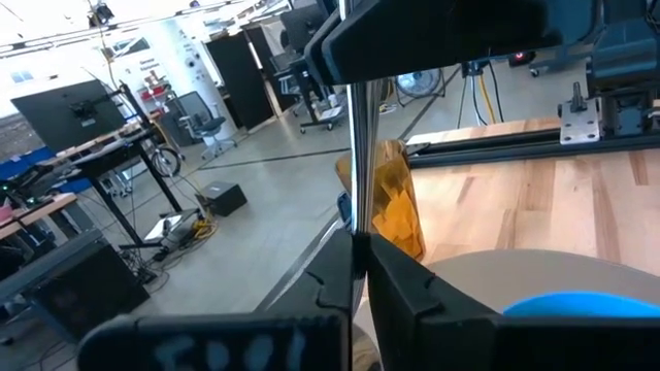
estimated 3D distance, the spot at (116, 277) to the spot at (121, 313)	24.7 centimetres
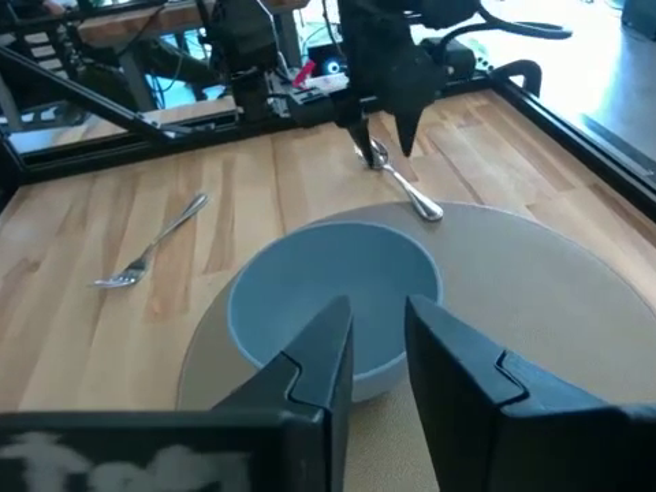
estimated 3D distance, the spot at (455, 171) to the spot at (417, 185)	5.1 centimetres
